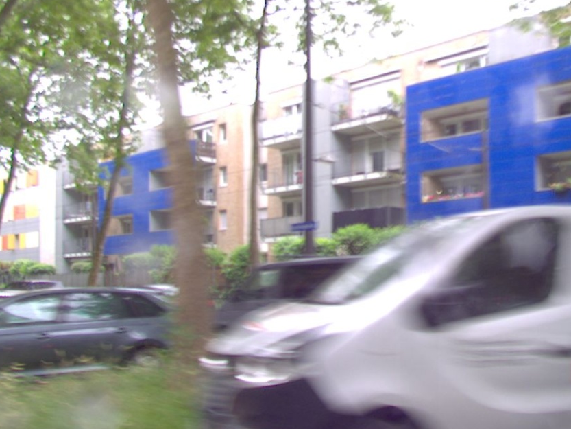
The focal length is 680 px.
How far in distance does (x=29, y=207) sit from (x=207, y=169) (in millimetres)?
29220

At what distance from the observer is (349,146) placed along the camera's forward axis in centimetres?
3656

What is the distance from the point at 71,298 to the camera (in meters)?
49.9

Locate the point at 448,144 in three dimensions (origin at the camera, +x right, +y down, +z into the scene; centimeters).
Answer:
(860, -358, 3548)

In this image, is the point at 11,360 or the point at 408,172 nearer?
the point at 11,360

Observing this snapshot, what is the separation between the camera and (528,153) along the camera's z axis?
90.0 ft

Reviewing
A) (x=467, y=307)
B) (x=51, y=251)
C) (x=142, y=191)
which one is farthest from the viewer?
(x=51, y=251)

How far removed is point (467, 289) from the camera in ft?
18.2

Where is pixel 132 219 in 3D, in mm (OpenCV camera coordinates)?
(-10696, 455, 50931)

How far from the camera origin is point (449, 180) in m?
30.3

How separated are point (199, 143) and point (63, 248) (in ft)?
60.1

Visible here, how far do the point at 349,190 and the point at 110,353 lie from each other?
2649 centimetres

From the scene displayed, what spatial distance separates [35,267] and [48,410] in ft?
200

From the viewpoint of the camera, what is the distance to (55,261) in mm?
66890

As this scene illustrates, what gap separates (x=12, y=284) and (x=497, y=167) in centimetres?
4513

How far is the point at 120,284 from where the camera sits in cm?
5502

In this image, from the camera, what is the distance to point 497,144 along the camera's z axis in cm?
2847

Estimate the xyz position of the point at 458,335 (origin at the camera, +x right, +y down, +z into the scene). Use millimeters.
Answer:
(939, 632, 3587)

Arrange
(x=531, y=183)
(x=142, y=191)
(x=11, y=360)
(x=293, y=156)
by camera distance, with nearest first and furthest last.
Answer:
(x=11, y=360) < (x=531, y=183) < (x=293, y=156) < (x=142, y=191)

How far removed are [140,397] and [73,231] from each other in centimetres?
5456

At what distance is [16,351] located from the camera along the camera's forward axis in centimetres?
914

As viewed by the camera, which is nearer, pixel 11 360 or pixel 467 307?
pixel 467 307

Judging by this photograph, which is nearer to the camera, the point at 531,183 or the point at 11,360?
the point at 11,360
